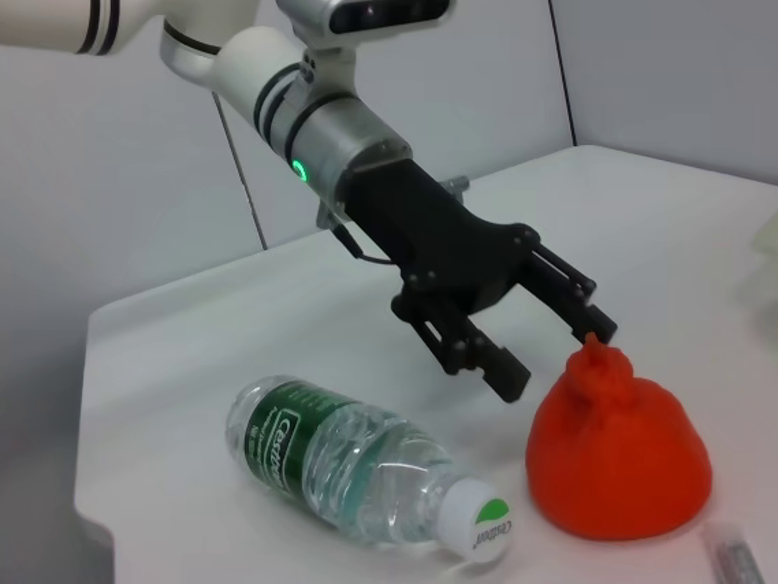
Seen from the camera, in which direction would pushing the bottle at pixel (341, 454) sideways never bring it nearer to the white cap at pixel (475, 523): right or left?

left

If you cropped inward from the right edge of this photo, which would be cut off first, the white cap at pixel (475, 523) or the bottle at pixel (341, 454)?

the white cap

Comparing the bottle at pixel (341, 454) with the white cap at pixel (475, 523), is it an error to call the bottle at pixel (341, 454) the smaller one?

yes

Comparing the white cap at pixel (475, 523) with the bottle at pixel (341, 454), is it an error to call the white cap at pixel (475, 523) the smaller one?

no

